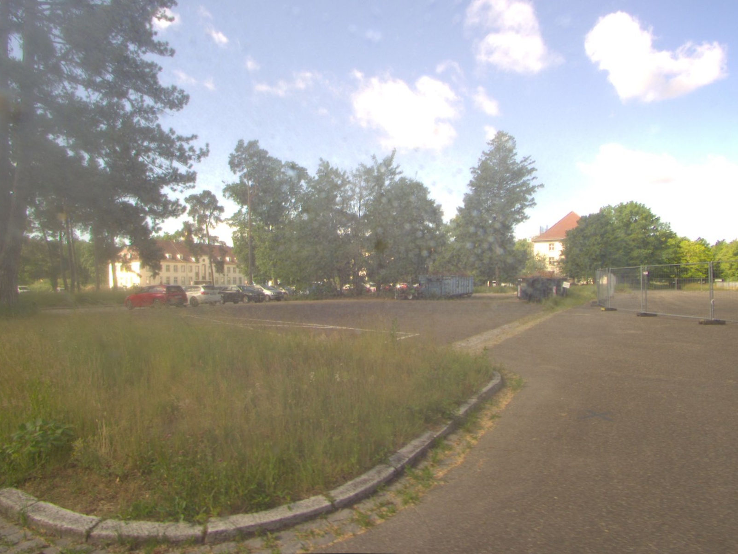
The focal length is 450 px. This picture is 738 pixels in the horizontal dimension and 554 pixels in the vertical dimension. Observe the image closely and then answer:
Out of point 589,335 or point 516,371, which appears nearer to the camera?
point 516,371

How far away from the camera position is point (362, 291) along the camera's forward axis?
36783 millimetres

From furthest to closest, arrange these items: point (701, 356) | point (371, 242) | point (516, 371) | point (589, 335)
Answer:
point (371, 242) > point (589, 335) > point (701, 356) > point (516, 371)

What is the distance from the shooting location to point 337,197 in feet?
120

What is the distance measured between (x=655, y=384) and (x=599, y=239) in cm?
7001

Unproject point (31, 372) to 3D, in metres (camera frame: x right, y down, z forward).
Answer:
(-4.07, 1.10, 5.20)

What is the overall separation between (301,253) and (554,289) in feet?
55.7

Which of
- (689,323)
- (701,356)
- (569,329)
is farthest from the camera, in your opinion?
(689,323)

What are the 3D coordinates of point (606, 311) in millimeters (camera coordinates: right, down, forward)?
(11196, 1599, 22115)

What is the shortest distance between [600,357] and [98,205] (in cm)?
2077

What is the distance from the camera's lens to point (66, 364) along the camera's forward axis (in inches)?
196

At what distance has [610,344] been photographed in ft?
36.7

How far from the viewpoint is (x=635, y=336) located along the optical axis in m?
12.6

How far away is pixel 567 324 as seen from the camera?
1578cm

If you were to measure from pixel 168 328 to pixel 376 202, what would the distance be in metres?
27.6

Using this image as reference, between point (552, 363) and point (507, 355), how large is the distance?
1104 mm

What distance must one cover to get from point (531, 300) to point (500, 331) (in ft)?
55.3

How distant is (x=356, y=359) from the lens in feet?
19.9

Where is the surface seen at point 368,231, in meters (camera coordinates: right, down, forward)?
(-0.09, -3.24, 33.93)

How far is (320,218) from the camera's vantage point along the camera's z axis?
33520mm

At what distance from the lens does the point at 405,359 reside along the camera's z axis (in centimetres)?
717

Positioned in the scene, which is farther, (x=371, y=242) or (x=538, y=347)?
(x=371, y=242)

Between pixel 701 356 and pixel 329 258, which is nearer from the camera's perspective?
pixel 701 356
